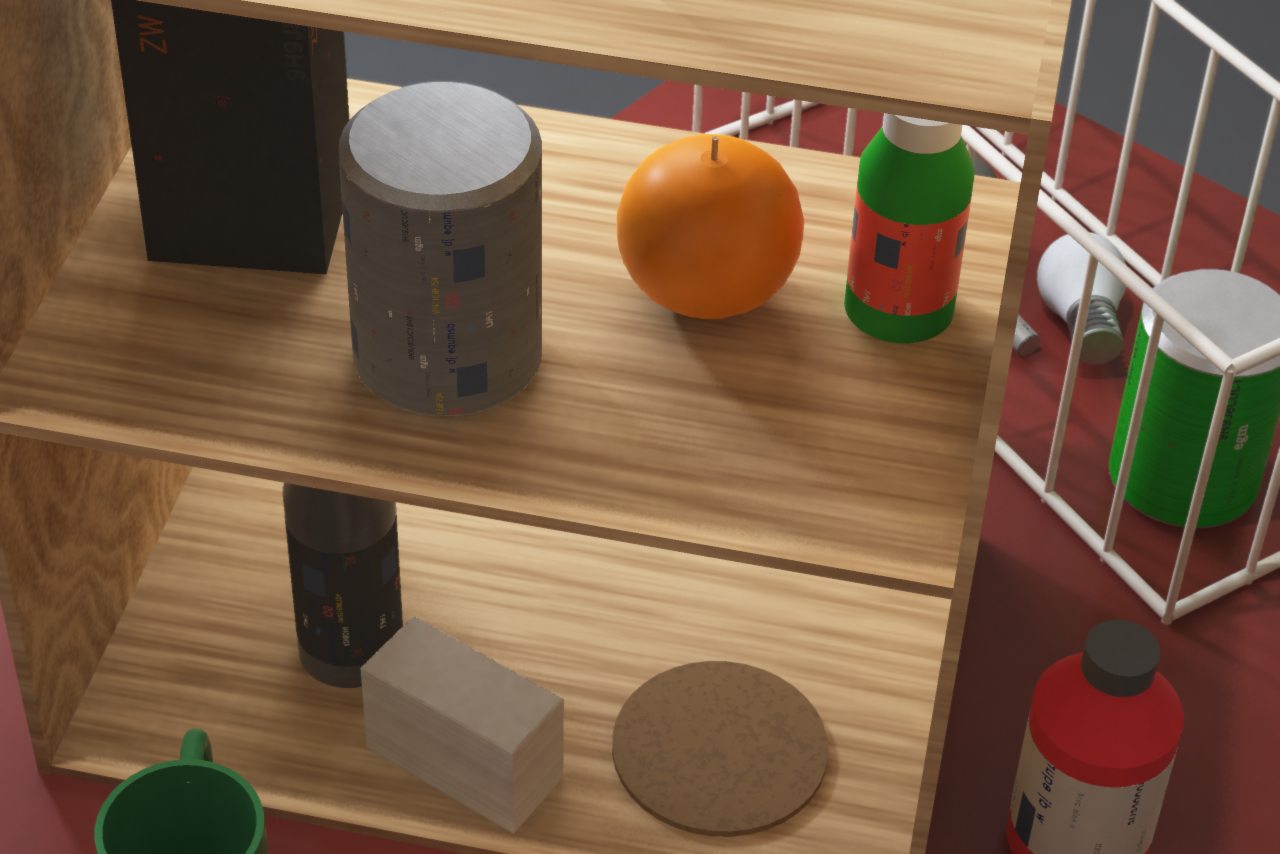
1. Depth of the point at (853, 278) from the viewer in centimetres? Round it.
102cm
2. Is the coaster at pixel (720, 748) more remote from the camera than the point at (793, 26)?
yep
3. Assess if the point at (1110, 604) is at a larger distance from the camera than the point at (1114, 624).
yep
4. the depth at the can at pixel (1193, 397) in centimetres? Round it.
120cm
